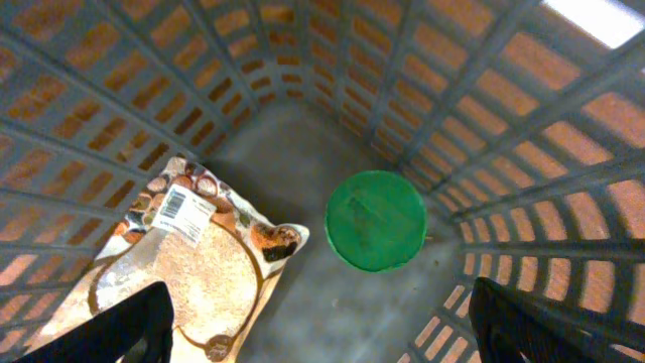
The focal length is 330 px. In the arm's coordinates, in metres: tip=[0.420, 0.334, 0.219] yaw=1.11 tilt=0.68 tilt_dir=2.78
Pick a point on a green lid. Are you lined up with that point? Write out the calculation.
Green lid: at (375, 220)
Where the gripper would land if it went straight down: (338, 269)
Error right in the image ≈ 0.026 m
Error up in the image ≈ 0.034 m
Image right, in the arm's axes = (cos(yaw), sin(yaw)) = (cos(1.11), sin(1.11)) = (0.445, 0.896)
Image up, in the arm's axes = (-sin(yaw), cos(yaw)) = (-0.896, 0.445)
Move = error right × image right + error up × image up = 0.026 × (0.445, 0.896) + 0.034 × (-0.896, 0.445) = (-0.019, 0.038) m
Target = tip + move = (0.420, 0.334) + (-0.019, 0.038) = (0.401, 0.372) m
Length of the move = √((-0.019)² + 0.038²) = 0.042 m
Lined up (within 0.02 m)? 0.042 ≥ 0.02, so no
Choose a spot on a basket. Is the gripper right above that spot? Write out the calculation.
Basket: at (524, 150)
Where the gripper would land if it went straight down: (338, 269)
Error right in the image ≈ 0.091 m
Error up in the image ≈ 0.061 m
Image right, in the arm's axes = (cos(yaw), sin(yaw)) = (cos(1.11), sin(1.11)) = (0.445, 0.896)
Image up, in the arm's axes = (-sin(yaw), cos(yaw)) = (-0.896, 0.445)
Move = error right × image right + error up × image up = 0.091 × (0.445, 0.896) + 0.061 × (-0.896, 0.445) = (-0.014, 0.109) m
Target = tip + move = (0.420, 0.334) + (-0.014, 0.109) = (0.406, 0.443) m
Length of the move = √((-0.014)² + 0.109²) = 0.110 m
Lined up (within 0.02 m)? 0.110 ≥ 0.02, so no
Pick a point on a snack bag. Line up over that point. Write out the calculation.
Snack bag: at (192, 271)
Where the gripper would land if it went straight down: (338, 269)
Error right in the image ≈ -0.121 m
Error up in the image ≈ -0.003 m
Image right, in the arm's axes = (cos(yaw), sin(yaw)) = (cos(1.11), sin(1.11)) = (0.445, 0.896)
Image up, in the arm's axes = (-sin(yaw), cos(yaw)) = (-0.896, 0.445)
Move = error right × image right + error up × image up = -0.121 × (0.445, 0.896) + (-0.003) × (-0.896, 0.445) = (-0.051, -0.110) m
Target = tip + move = (0.420, 0.334) + (-0.051, -0.110) = (0.369, 0.224) m
Length of the move = √((-0.051)² + (-0.110)²) = 0.121 m
Lined up before moving (within 0.02 m)? 0.121 ≥ 0.02, so no
